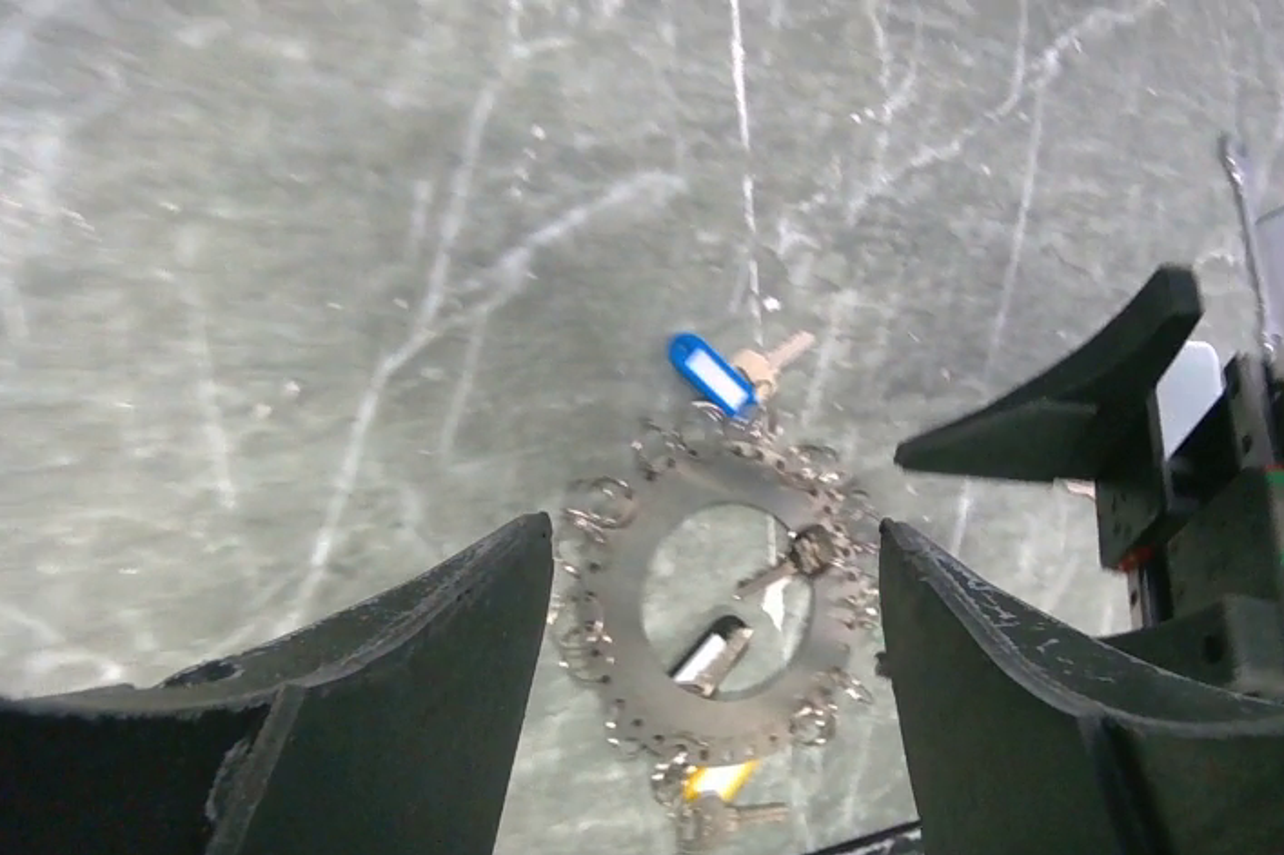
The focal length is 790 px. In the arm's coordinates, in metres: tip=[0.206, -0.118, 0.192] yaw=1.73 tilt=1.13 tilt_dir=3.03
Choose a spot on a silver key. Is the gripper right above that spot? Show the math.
Silver key: at (712, 817)
Where the gripper would land: (506, 553)
Offset right in the picture ≈ 0.094 m
Offset up in the picture ≈ -0.110 m
Picture right, in the arm's axes = (cos(yaw), sin(yaw)) = (cos(1.73), sin(1.73)) = (-0.159, 0.987)
Picture up, in the arm's axes = (-sin(yaw), cos(yaw)) = (-0.987, -0.159)
Move = offset right × picture right + offset up × picture up = 0.094 × (-0.159, 0.987) + (-0.110) × (-0.987, -0.159) = (0.094, 0.110) m
Target = tip + move = (0.206, -0.118) + (0.094, 0.110) = (0.300, -0.008) m
Length of the move = √(0.094² + 0.110²) = 0.145 m
Lined up (within 0.02 m)? 0.145 ≥ 0.02, so no
